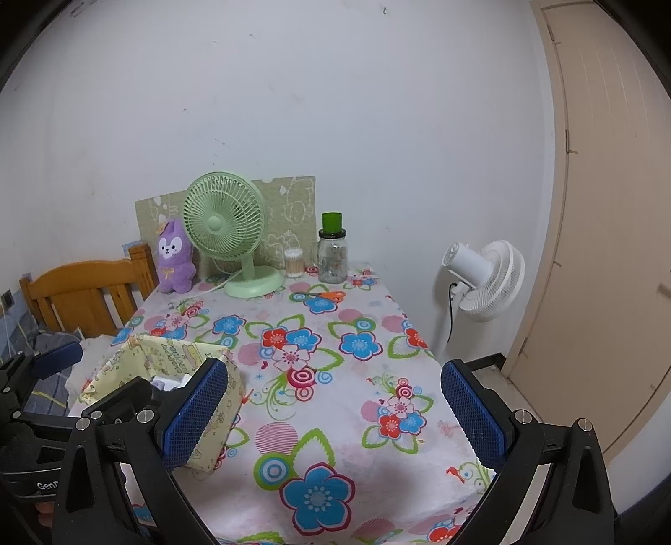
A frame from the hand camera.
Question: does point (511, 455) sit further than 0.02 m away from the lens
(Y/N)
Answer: Y

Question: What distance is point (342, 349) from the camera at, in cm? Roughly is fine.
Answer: 47 cm

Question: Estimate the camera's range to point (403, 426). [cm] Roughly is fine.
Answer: 31 cm

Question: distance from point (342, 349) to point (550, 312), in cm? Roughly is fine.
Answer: 108 cm

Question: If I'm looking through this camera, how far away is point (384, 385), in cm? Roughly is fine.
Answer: 38 cm

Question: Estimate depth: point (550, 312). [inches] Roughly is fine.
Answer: 35 in

